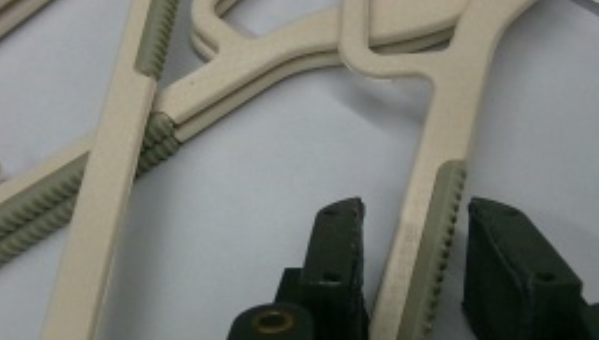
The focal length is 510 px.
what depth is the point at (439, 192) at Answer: Approximately 9.2 cm
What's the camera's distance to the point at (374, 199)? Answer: Approximately 11.9 cm
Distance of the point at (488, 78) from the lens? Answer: Approximately 11.6 cm
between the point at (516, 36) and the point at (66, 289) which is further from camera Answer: The point at (516, 36)
